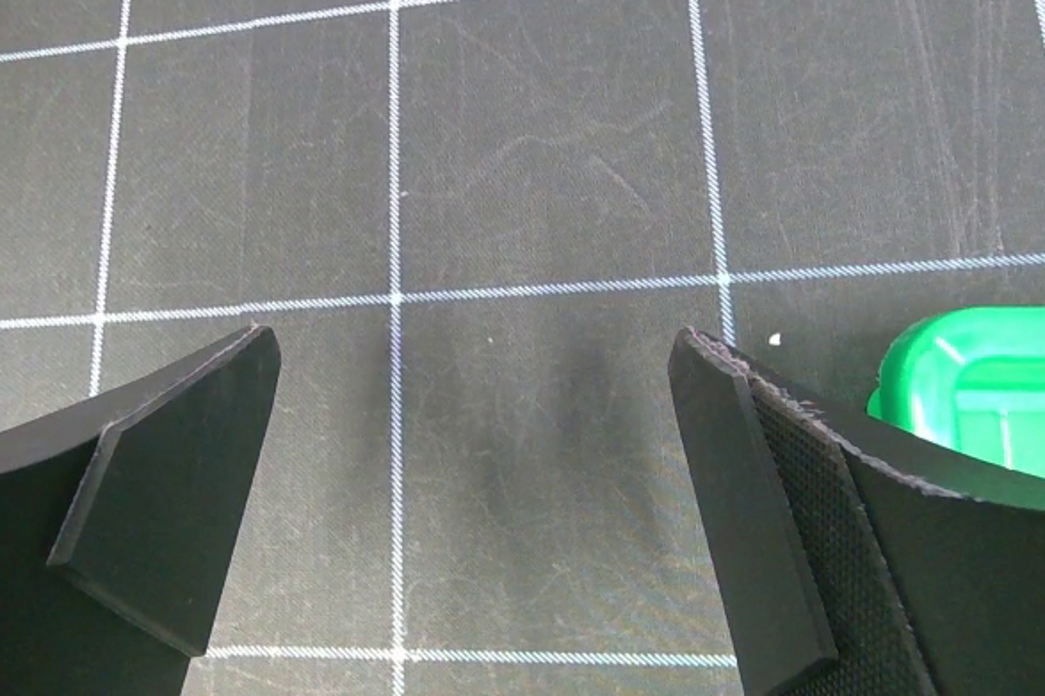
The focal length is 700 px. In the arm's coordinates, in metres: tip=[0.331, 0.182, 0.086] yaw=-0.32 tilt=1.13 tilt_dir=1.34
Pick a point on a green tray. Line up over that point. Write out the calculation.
Green tray: pixel (965, 376)
Where the gripper would land: (517, 381)
Error right in the picture ≈ 0.101 m
Error up in the picture ≈ -0.006 m
Picture right, in the arm's axes = (cos(yaw), sin(yaw)) = (cos(-0.32), sin(-0.32)) = (0.949, -0.315)
Picture up, in the arm's axes = (-sin(yaw), cos(yaw)) = (0.315, 0.949)
Move = error right × picture right + error up × picture up = 0.101 × (0.949, -0.315) + (-0.006) × (0.315, 0.949) = (0.094, -0.038) m
New position = tip + move = (0.331, 0.182) + (0.094, -0.038) = (0.425, 0.144) m
Length of the move = √(0.094² + (-0.038)²) = 0.101 m
Lined up already (within 0.02 m)? 0.101 ≥ 0.02, so no
